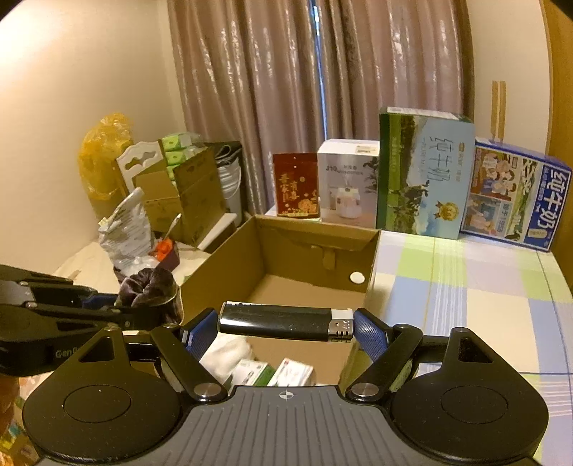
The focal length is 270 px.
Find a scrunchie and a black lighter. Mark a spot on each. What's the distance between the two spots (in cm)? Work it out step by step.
Scrunchie: pixel (150, 289), depth ~ 18.8 cm
Black lighter: pixel (283, 321), depth ~ 13.7 cm
Offset in the image plane ~ 10.3 cm
Depth offset = 18.8 - 13.7 = 5.1 cm
Total distance = sqrt(offset in the image plane**2 + depth offset**2) = sqrt(10.3**2 + 5.1**2) = 11.5 cm
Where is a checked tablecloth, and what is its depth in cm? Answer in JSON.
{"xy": [465, 287], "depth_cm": 41.8}
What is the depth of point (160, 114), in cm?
158.3
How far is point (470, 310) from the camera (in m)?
0.37
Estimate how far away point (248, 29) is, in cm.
118.8
